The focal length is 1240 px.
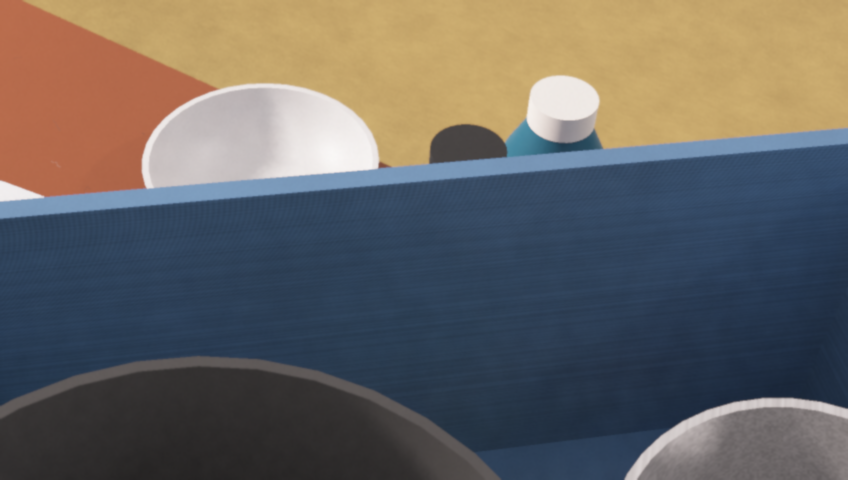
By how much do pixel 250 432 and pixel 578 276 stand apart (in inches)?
7.16

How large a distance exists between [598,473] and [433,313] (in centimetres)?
12.4

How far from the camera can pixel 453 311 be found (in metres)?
0.472

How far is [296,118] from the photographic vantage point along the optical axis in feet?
2.188

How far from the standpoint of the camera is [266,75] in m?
1.745

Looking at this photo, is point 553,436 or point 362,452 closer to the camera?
point 362,452

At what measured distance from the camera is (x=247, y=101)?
2.179 feet

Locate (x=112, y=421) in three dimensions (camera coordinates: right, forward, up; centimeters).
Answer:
(-7.8, 31.0, -4.5)

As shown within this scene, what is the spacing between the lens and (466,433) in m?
0.533

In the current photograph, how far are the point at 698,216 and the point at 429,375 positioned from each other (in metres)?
0.124

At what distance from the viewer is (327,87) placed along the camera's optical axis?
1733 mm

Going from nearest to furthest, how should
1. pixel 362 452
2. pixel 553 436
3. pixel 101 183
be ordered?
1. pixel 362 452
2. pixel 553 436
3. pixel 101 183

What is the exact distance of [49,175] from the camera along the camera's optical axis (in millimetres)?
655

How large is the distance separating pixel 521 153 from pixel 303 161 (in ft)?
0.503

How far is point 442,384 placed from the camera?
0.504 m

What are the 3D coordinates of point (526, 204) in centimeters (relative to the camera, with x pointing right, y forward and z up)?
(3.6, 43.6, 1.2)

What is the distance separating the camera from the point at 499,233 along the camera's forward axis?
0.445 meters

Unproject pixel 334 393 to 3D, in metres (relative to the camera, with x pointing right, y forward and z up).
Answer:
(-0.022, 0.307, -0.038)

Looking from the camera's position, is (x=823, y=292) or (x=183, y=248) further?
(x=823, y=292)

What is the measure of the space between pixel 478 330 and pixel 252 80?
1305 millimetres

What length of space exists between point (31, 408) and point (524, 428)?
285mm

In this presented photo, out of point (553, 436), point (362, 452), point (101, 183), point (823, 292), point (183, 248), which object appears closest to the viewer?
point (362, 452)

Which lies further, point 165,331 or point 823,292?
point 823,292
